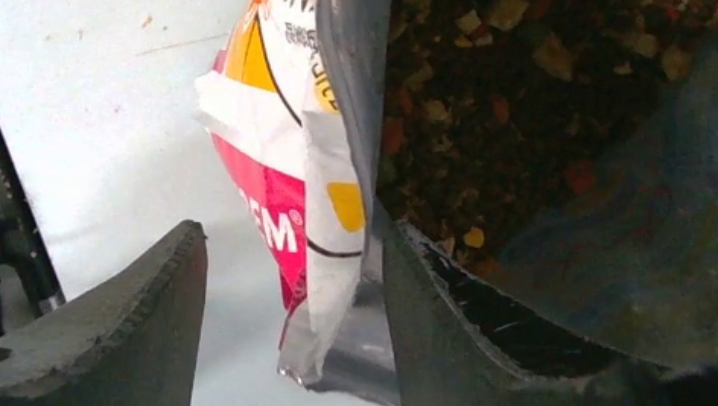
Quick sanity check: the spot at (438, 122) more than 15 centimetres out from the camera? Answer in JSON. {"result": true}
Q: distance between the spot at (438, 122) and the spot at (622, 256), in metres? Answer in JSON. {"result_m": 0.098}
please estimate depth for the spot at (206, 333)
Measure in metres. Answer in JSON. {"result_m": 0.449}
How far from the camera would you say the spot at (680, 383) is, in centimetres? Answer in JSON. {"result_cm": 4.2}
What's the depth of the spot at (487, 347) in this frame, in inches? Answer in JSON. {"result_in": 3.1}
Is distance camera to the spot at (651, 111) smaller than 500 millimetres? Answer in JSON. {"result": true}
